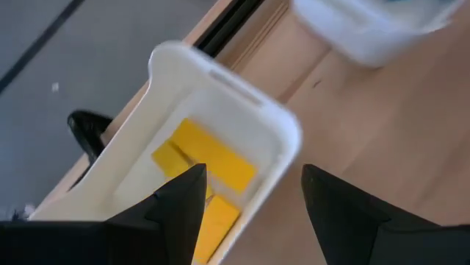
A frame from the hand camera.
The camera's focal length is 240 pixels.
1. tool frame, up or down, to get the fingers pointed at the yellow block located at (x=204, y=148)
Down.
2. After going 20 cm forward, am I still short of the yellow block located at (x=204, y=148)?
No.
